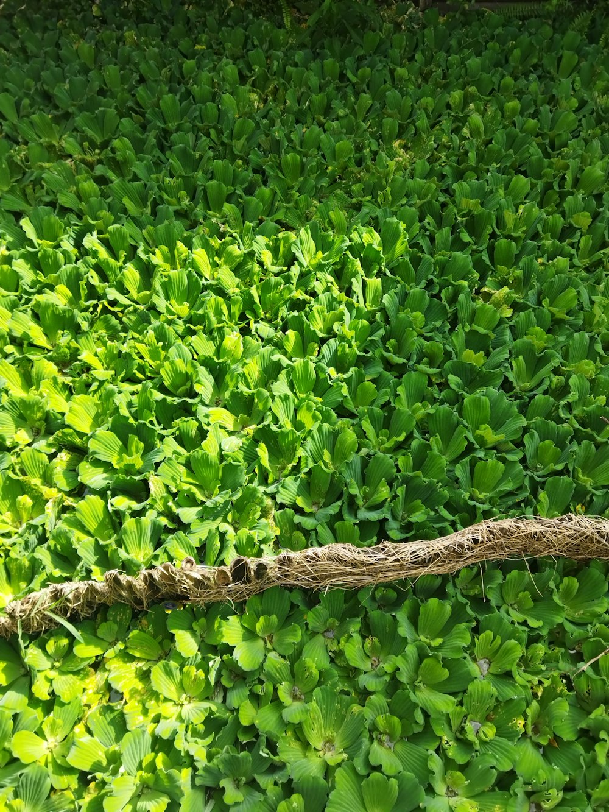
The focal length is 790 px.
Question: I want to know how far the rosette of leaves at pixel (324, 735) is from the camera. Use inches. Leave out the unit.
Answer: 45.4

